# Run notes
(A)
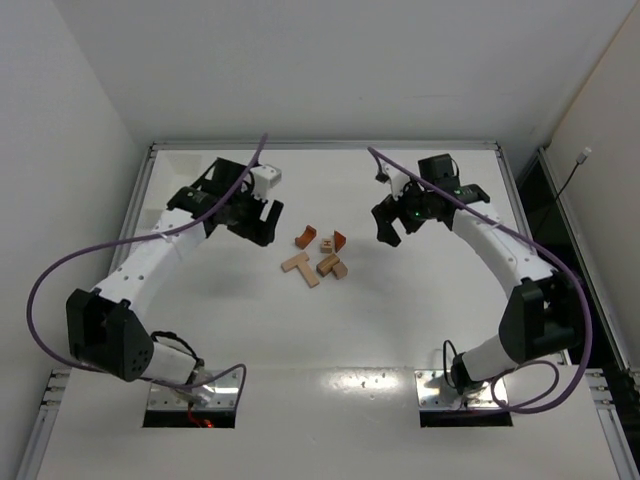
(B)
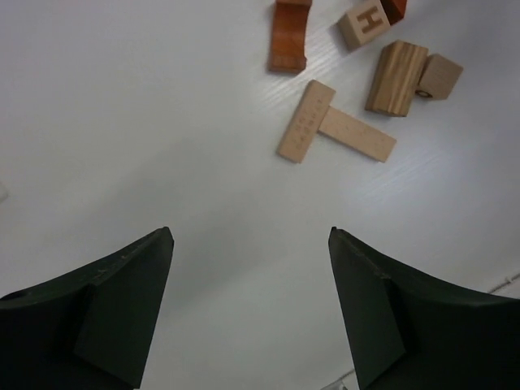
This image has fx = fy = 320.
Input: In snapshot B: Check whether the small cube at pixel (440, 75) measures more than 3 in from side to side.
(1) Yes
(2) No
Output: (2)
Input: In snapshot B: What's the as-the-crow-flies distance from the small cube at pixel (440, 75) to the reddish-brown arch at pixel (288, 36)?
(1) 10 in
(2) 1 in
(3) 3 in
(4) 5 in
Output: (4)
